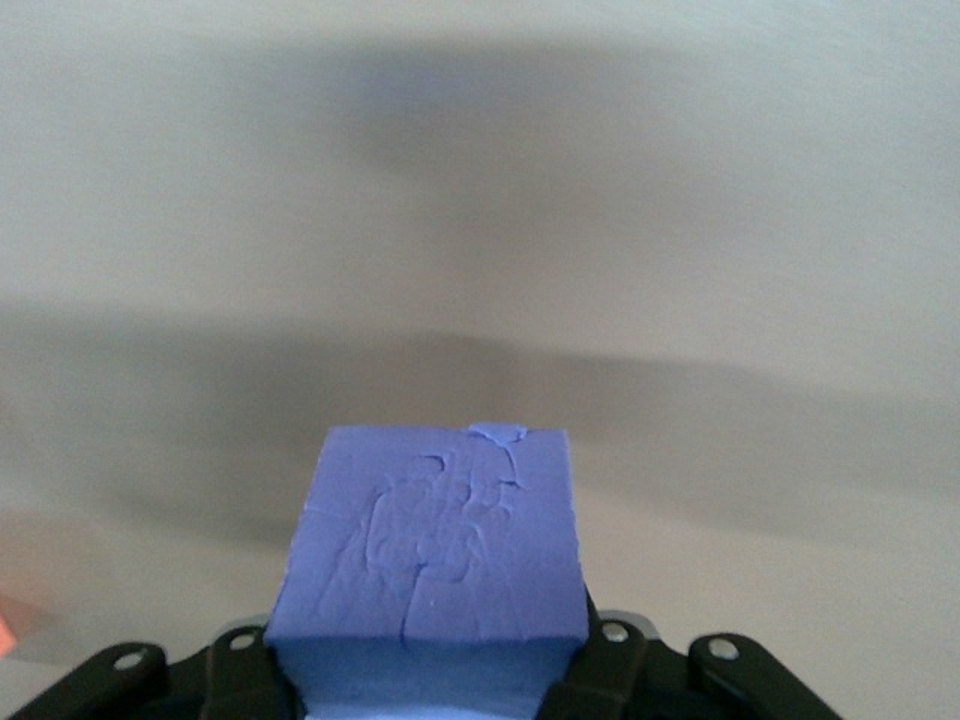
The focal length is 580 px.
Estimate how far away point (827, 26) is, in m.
0.152
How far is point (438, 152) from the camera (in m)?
0.189
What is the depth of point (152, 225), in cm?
22.5
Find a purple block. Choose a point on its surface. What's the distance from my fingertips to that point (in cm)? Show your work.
Where the fingertips would meet: pixel (445, 573), depth ~ 16.4 cm
Purple block: pixel (431, 599), depth ~ 11.2 cm
Ahead = object depth - fingertip depth = 11.2 - 16.4 = -5.2 cm
Right of the fingertips ~ 0.1 cm
Down from the fingertips ~ -1.4 cm
Total distance = sqrt(ahead**2 + right**2 + down**2) = sqrt((-5.2)**2 + 0.1**2 + (-1.4)**2) = 5.4 cm
